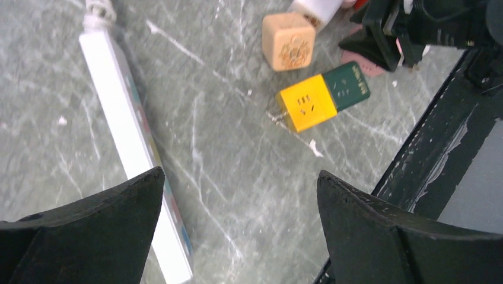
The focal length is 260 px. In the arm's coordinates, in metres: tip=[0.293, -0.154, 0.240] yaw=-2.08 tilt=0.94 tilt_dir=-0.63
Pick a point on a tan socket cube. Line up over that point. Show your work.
Tan socket cube: pixel (289, 32)
Where the gripper would land: (223, 162)
Gap right in the image ≈ 0.075 m
Gap up in the image ≈ 0.161 m
Image right, in the arm's axes = (cos(yaw), sin(yaw)) = (cos(-2.08), sin(-2.08)) = (-0.487, -0.873)
Image up, in the arm's axes = (-sin(yaw), cos(yaw)) = (0.873, -0.487)
Move = gap right * image right + gap up * image up = 0.075 * (-0.487, -0.873) + 0.161 * (0.873, -0.487) = (0.104, -0.144) m
Target = tip + move = (0.293, -0.154) + (0.104, -0.144) = (0.397, -0.298) m
Length of the move = sqrt(0.104^2 + (-0.144)^2) = 0.178 m
Lined up already (within 0.02 m)? 0.178 >= 0.02, so no
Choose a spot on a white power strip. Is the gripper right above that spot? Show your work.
White power strip: pixel (104, 54)
Where the gripper would land: (223, 162)
Gap right in the image ≈ -0.134 m
Gap up in the image ≈ 0.120 m
Image right, in the arm's axes = (cos(yaw), sin(yaw)) = (cos(-2.08), sin(-2.08)) = (-0.487, -0.873)
Image up, in the arm's axes = (-sin(yaw), cos(yaw)) = (0.873, -0.487)
Move = gap right * image right + gap up * image up = -0.134 * (-0.487, -0.873) + 0.120 * (0.873, -0.487) = (0.170, 0.059) m
Target = tip + move = (0.293, -0.154) + (0.170, 0.059) = (0.463, -0.095) m
Length of the move = sqrt(0.170^2 + 0.059^2) = 0.180 m
Lined up (within 0.02 m)? 0.180 >= 0.02, so no
